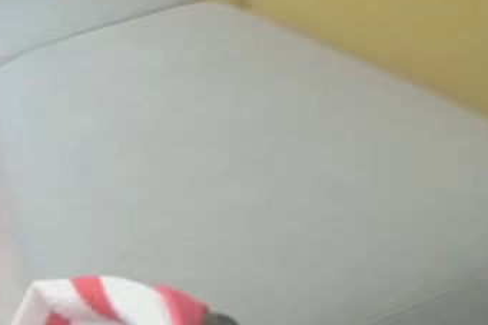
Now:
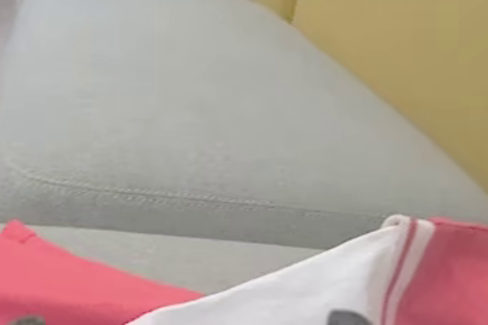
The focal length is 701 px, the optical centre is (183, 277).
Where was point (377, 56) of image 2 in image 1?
[371, 26]
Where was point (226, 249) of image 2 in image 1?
out of view
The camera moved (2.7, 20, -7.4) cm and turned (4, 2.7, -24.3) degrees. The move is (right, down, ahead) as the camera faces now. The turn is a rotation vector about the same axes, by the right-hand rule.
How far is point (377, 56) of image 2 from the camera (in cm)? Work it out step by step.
Same point in image 1: (371, 26)
Lens distortion: small
Corrected for the turn = (371, 26) rotated by (-4, -2.7, 24.3) degrees = (407, 170)
Disparity in y = 170 − 56 = 114 px
Pixels from centre = 170 − 277 = -107 px
Depth = (focal length × move down − pixels from centre × move ahead) / disparity = (701 × 20 − (-107) × (-7.4)) / 114 = (14020 − 791.8) / 114 = 13228.2 / 114 = 116.0 cm
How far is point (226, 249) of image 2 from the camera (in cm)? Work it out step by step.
Same point in image 1: out of view, so can't triangulate
Depth by eye ≈ 47.4 cm
